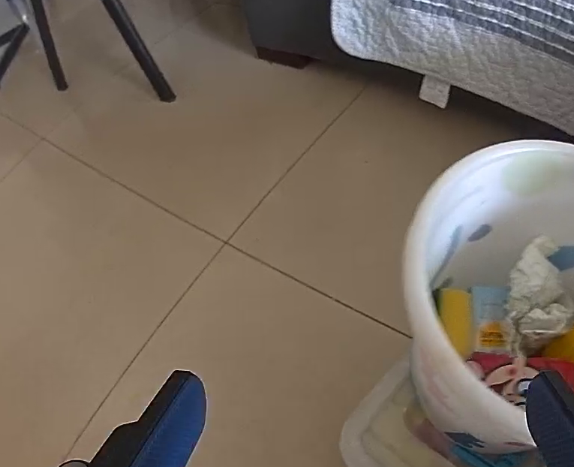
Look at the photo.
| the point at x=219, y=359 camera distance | 54.6 cm |
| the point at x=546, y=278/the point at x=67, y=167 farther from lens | the point at x=67, y=167 |
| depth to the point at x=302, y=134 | 75.5 cm |
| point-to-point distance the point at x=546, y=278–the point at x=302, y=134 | 52.3 cm |
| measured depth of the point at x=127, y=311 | 60.4 cm |
